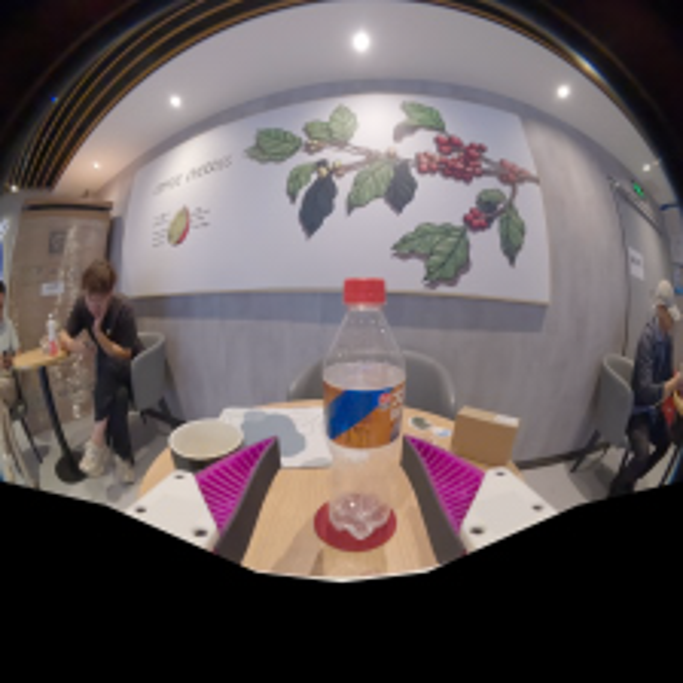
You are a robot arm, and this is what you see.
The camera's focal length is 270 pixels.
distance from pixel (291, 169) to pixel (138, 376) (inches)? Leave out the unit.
57
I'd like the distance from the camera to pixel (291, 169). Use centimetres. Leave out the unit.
120
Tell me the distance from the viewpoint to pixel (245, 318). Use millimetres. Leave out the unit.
1434
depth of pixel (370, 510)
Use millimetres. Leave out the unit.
205
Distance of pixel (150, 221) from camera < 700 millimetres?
No.
